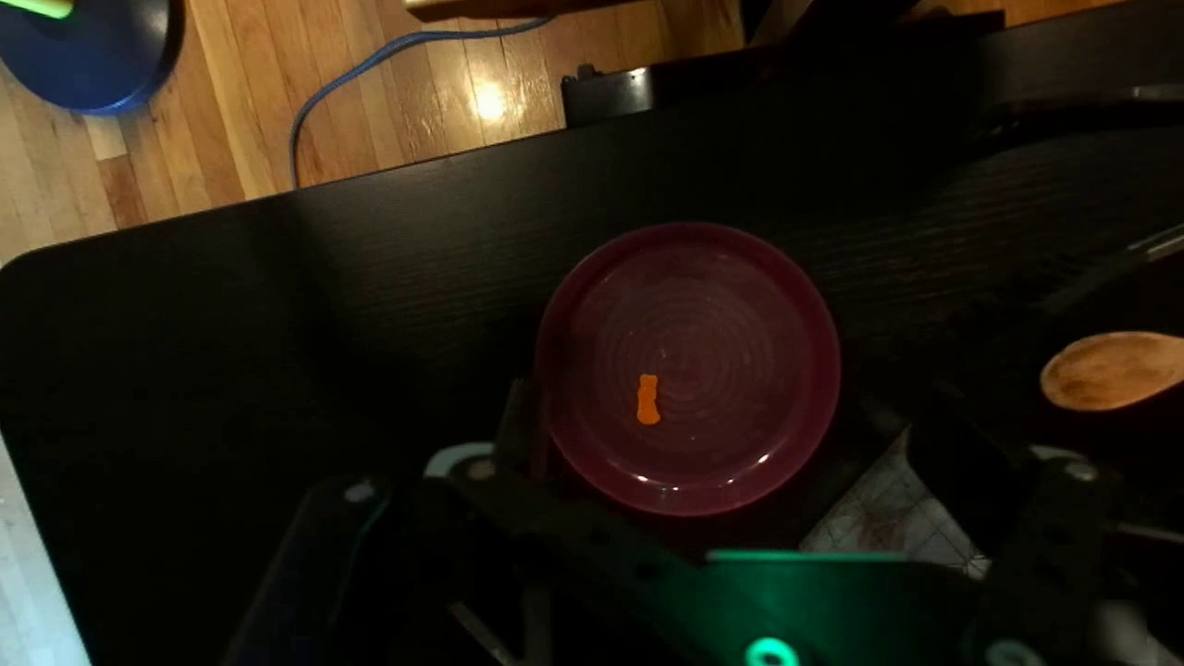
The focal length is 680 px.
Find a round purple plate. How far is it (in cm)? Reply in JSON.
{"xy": [778, 304], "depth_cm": 41.7}
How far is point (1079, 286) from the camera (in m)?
0.361
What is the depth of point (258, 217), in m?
0.443
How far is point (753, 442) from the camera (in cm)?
43.3
